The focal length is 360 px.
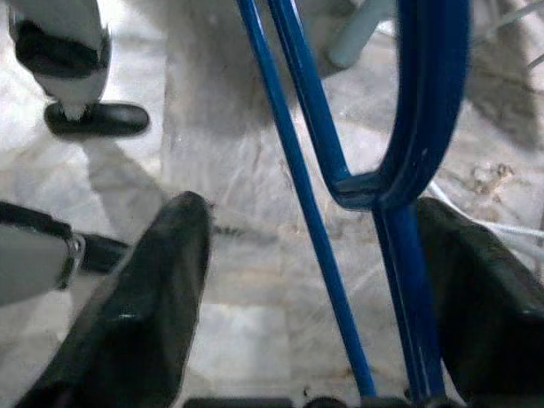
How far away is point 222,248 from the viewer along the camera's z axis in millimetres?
758

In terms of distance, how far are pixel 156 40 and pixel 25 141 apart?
0.34 meters

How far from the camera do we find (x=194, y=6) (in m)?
0.83

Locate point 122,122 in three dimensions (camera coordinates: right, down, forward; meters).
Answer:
(-0.294, -0.160, 0.708)

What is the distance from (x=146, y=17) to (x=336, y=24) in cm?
48.0

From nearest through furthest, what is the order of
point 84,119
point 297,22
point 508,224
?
1. point 297,22
2. point 84,119
3. point 508,224

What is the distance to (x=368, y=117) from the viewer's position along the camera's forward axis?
3.042 feet

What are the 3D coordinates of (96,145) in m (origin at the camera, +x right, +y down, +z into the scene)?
(-0.351, -0.118, 0.718)

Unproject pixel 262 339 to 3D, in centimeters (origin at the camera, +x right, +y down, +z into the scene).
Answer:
(-2.1, 28.3, 75.5)

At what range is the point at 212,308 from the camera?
736 mm

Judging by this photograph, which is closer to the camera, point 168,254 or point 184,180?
point 168,254

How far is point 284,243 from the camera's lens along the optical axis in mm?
799

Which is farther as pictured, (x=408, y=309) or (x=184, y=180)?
(x=184, y=180)

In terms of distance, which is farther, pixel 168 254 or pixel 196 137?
pixel 196 137

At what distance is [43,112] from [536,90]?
4.443 ft

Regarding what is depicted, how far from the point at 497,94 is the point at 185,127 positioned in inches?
36.59

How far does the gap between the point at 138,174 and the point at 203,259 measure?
2.275 feet

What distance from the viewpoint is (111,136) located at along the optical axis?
725 mm

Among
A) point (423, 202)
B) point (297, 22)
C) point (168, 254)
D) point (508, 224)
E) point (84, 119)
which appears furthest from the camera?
point (508, 224)

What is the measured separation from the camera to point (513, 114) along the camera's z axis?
3.529 feet

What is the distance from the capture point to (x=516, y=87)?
3.613 feet

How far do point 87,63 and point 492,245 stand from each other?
453mm

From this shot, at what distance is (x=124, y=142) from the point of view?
2.409 ft
